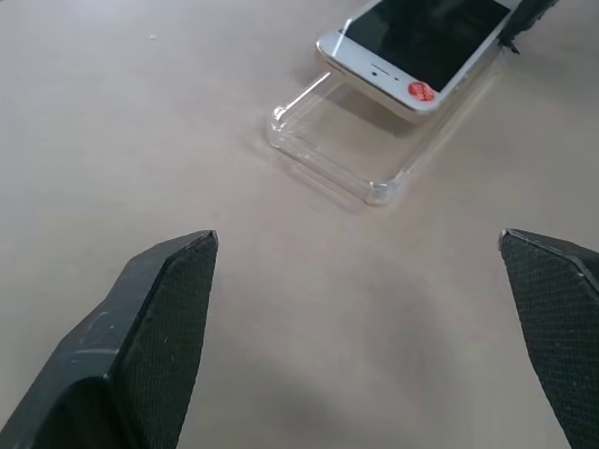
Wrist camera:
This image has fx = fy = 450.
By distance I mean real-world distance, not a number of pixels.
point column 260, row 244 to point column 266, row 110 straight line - 0.061 m
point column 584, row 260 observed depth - 0.071 m
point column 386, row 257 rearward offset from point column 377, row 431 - 0.034 m
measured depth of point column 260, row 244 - 0.144 m
